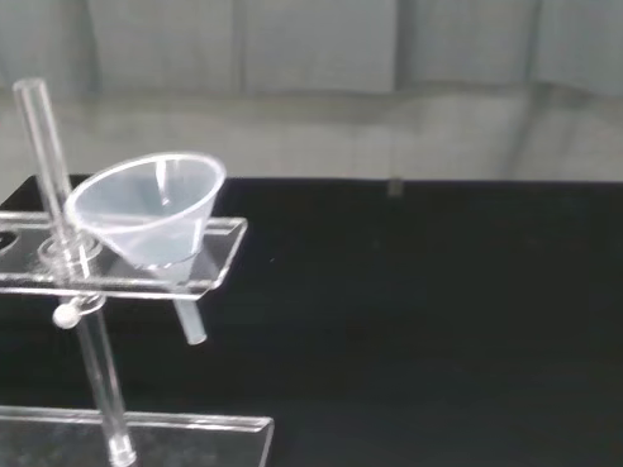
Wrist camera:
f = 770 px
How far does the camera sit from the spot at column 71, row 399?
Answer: about 24.8 inches
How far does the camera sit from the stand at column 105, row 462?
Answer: about 22.1 inches
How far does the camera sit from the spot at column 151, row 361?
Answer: about 26.2 inches
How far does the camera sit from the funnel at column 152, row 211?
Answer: about 17.9 inches
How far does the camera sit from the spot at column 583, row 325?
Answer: about 26.6 inches
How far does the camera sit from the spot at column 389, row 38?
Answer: about 47.1 inches
